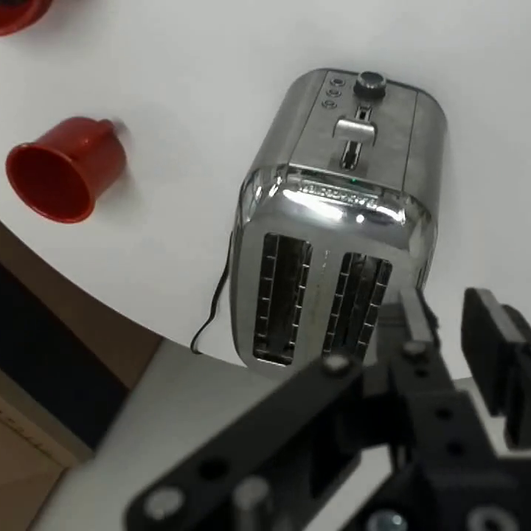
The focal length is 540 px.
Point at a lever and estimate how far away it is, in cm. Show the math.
Position in the image: (354, 131)
Endpoints: (334, 127), (374, 134)
Size in the image = √((374 - 334)² + (134 - 127)²) = 41 px
Real size ≈ 3.0 cm
Distance = focal length × real size / size in the image = 540 × 3.0 / 41 = 39.5 cm
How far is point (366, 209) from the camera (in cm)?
35.1
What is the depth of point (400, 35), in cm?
46.0
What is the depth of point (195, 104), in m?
0.54
